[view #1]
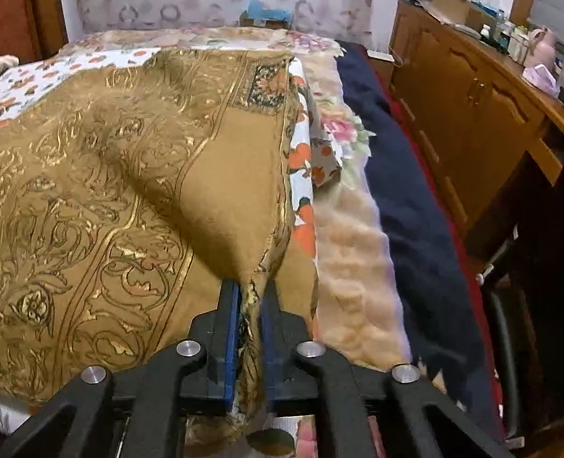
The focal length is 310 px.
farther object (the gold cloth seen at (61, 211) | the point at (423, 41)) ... point at (423, 41)
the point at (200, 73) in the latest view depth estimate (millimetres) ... 259
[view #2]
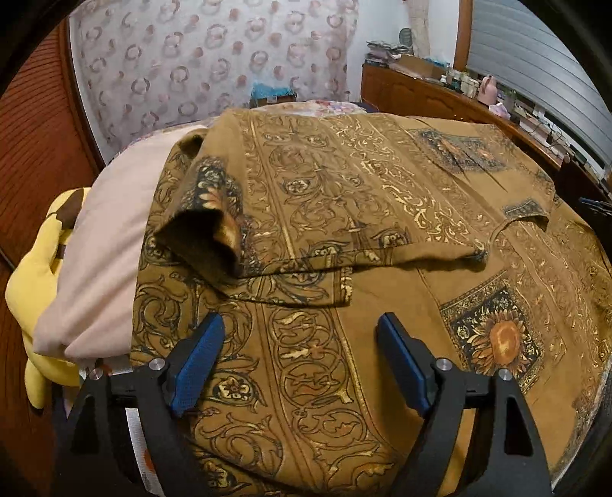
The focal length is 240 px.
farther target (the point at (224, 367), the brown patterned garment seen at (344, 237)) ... brown patterned garment seen at (344, 237)
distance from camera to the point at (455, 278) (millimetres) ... 131
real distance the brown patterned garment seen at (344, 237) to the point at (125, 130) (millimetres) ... 2089
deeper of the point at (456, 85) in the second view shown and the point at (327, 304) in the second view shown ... point at (456, 85) in the second view shown
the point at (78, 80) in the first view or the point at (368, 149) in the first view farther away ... point at (368, 149) in the first view
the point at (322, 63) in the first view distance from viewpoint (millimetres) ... 1042
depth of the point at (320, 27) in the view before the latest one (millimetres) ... 1731
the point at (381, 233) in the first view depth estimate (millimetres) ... 541
